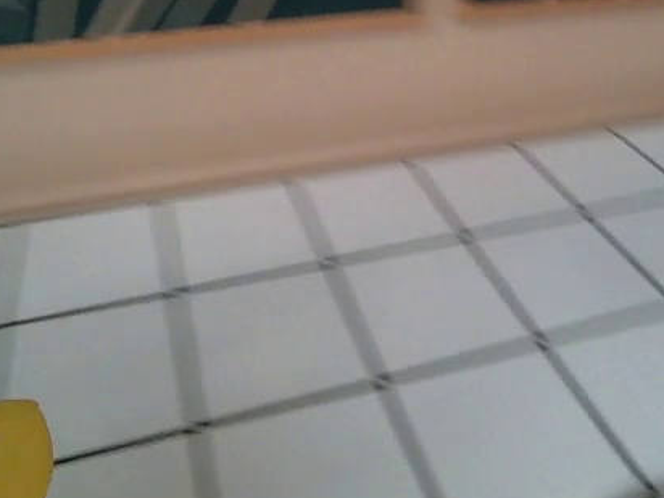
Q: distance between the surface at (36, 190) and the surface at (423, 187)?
Roughly 0.290 m in a straight line.
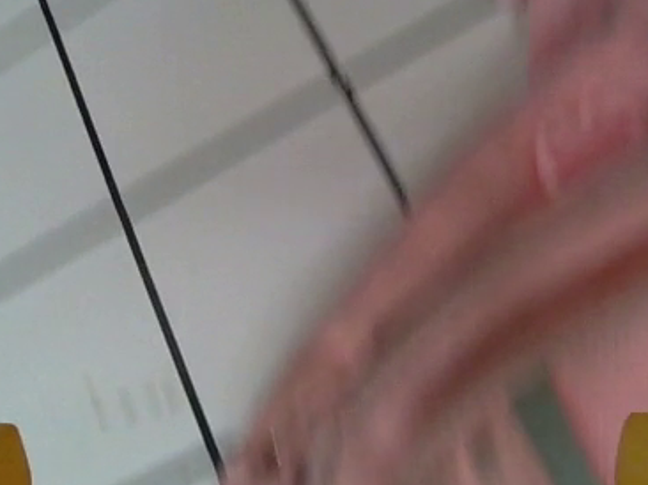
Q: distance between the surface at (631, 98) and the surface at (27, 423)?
Roughly 0.238 m in a straight line.
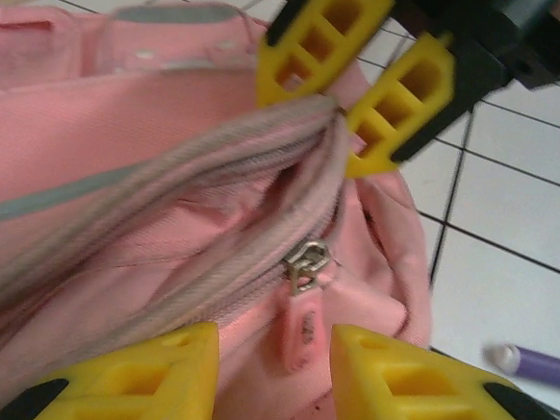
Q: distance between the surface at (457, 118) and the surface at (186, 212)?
Roughly 0.084 m in a straight line.
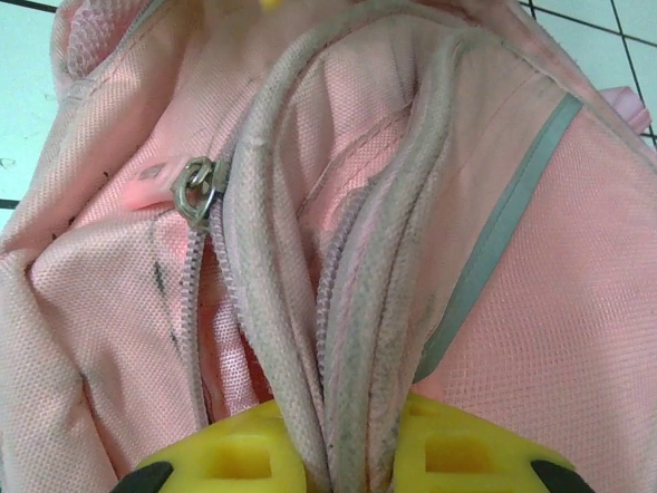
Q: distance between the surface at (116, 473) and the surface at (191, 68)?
Roughly 0.108 m in a straight line.
